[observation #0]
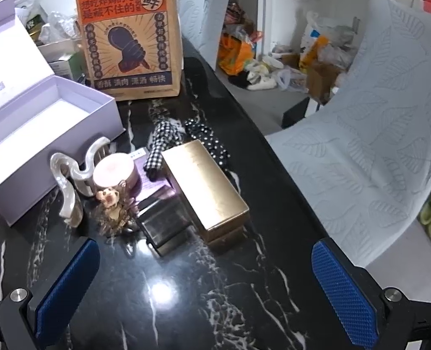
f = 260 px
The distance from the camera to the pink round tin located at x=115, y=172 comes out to 26.3 centimetres.
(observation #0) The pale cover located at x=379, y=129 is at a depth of 60.8 centimetres.
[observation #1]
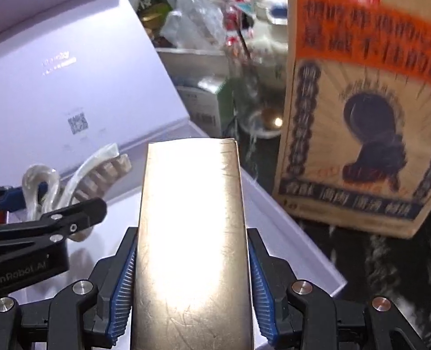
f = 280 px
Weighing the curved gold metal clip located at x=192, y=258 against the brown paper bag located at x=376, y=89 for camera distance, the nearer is the curved gold metal clip.
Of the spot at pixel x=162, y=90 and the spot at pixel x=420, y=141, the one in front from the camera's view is the spot at pixel x=420, y=141.
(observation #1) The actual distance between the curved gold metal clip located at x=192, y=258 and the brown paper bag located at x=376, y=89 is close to 14.9 centimetres.
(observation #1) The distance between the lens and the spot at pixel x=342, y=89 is 15.9 centimetres.
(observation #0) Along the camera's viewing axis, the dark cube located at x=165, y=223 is 24.6 centimetres out.
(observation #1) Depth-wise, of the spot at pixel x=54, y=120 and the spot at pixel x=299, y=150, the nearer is the spot at pixel x=299, y=150.
